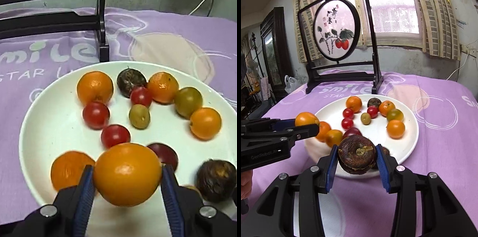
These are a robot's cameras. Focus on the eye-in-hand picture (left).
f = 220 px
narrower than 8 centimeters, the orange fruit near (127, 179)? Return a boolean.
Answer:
true
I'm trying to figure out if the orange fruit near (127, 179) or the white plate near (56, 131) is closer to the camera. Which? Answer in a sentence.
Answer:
When the orange fruit near (127, 179) and the white plate near (56, 131) are compared by distance to the camera, the closer is the orange fruit.
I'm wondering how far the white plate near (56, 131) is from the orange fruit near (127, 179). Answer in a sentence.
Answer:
A straight line from the orange fruit near (127, 179) to the white plate near (56, 131) would be 15.9 centimeters long.
